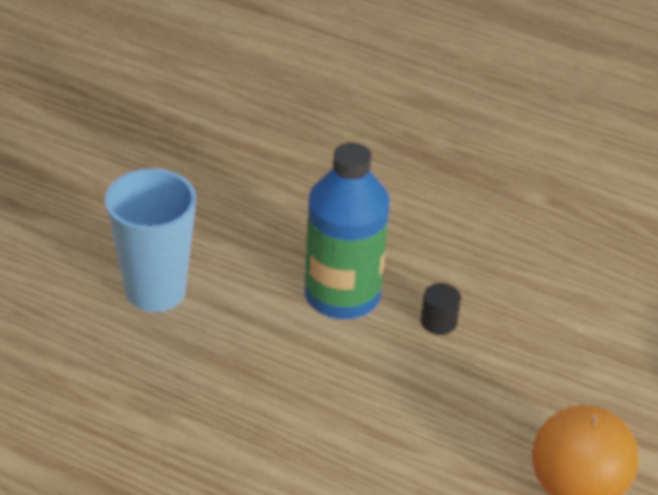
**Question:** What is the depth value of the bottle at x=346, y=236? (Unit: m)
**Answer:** roughly 1.23m

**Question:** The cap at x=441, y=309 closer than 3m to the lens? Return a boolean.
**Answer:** true

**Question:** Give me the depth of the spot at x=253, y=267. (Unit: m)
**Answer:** roughly 1.33m

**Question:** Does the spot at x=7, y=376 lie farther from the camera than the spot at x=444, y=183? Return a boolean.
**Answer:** false

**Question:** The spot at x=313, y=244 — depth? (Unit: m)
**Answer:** roughly 1.25m

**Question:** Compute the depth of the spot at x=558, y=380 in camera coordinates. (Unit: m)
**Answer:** roughly 1.25m

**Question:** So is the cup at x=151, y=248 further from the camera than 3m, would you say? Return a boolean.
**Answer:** false

